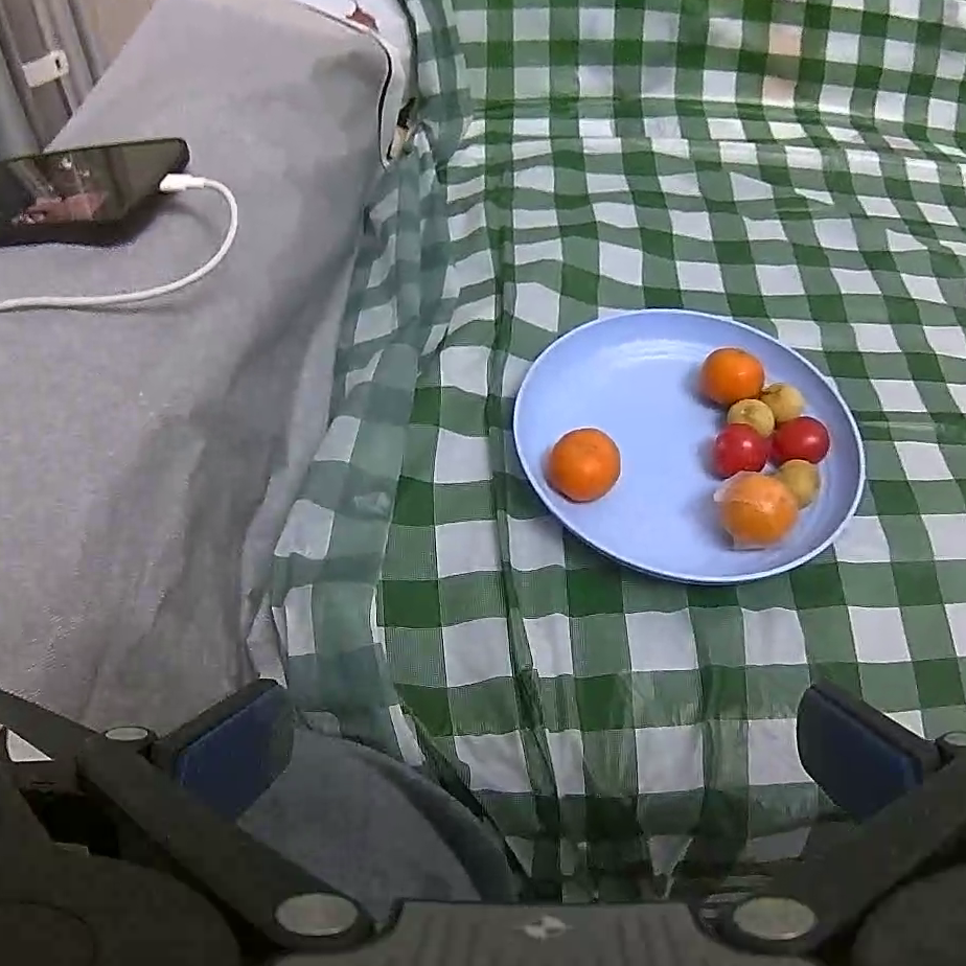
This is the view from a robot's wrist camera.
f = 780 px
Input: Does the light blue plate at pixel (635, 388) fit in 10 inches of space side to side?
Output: yes
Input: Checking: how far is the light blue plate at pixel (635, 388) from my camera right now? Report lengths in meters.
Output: 0.455
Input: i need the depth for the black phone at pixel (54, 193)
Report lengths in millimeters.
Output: 305
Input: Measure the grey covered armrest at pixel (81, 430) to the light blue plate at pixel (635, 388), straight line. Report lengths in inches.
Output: 12.0
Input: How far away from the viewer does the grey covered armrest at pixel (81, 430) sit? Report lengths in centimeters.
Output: 26.0
